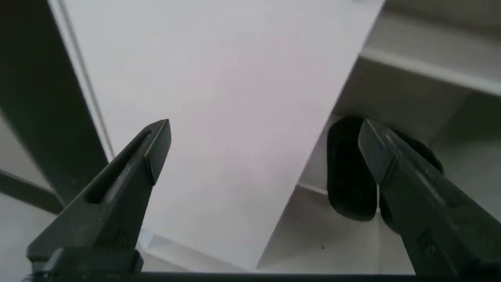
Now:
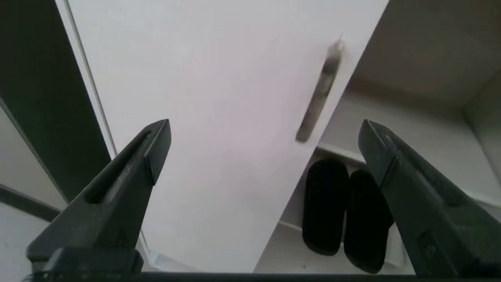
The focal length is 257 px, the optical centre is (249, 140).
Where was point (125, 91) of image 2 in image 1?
out of view
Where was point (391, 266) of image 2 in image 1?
hidden
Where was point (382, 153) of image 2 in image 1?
on the gripper
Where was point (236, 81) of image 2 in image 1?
out of view
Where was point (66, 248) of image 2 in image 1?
on the gripper
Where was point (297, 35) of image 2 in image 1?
out of view
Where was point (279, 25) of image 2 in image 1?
out of view
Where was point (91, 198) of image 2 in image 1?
on the gripper
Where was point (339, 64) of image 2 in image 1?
out of view
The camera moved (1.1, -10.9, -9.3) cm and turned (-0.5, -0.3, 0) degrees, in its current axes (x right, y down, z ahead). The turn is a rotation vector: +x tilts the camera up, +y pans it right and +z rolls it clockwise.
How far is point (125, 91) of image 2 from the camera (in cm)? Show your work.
Same point in image 1: out of view, so can't triangulate
Depth by eye ≈ 30.7 cm
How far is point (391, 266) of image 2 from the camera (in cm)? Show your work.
Same point in image 1: hidden, so can't triangulate
Depth by eye ≈ 50.7 cm
